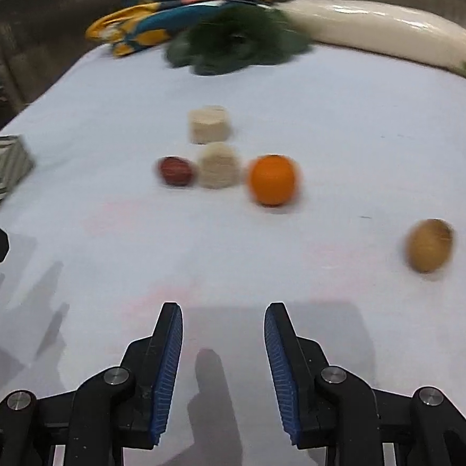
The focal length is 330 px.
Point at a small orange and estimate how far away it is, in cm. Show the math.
Pixel: (272, 178)
Opposite edges: (247, 180), (298, 180)
Size in the image = 298 - 247 = 51 px
True size ~ 3.0 cm
Distance = focal length * true size / size in the image = 330 * 3.0 / 51 = 19.4 cm
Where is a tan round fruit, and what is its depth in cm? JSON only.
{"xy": [431, 238], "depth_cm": 13.9}
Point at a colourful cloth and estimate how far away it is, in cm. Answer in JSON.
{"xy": [181, 6], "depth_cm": 43.3}
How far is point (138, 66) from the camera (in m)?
0.421
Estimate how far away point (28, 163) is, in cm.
28.3
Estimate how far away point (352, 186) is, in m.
0.200
